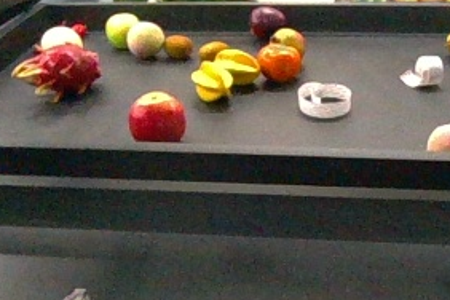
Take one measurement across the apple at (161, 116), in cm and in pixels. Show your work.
Physical size ≈ 9.3 cm
Edge pixels: (128, 116), (184, 116)
Size in the image = 184 − 128 = 56 px
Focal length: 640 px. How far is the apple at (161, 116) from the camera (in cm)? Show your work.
Depth = focal length × physical size ÷ size in the image = 640 × 9.3 ÷ 56 = 106.3 cm
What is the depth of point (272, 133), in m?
1.11
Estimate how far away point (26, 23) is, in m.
1.51
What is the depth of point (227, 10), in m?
1.58
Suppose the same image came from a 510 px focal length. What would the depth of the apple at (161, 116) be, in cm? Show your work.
Depth = focal length × physical size ÷ size in the image = 510 × 9.3 ÷ 56 = 84.7 cm
